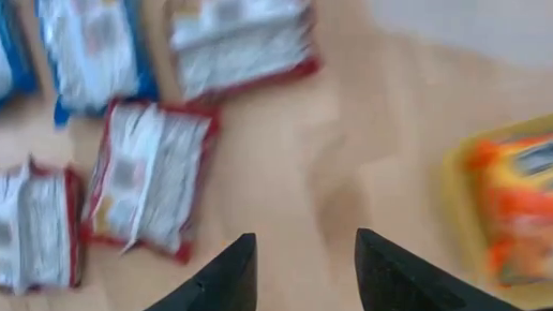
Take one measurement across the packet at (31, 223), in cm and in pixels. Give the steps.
Physical size ≈ 13.6 cm
Edges: (31, 159), (31, 289)
Apparent size = 289 - 159 = 130 px
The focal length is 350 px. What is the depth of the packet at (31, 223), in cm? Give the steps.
Depth = focal length × physical size / apparent size = 350 × 13.6 / 130 = 36.6 cm
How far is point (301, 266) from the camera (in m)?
0.334
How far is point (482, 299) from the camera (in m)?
0.064
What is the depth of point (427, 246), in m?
0.312
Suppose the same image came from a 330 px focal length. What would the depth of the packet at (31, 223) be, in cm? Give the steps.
Depth = focal length × physical size / apparent size = 330 × 13.6 / 130 = 34.5 cm
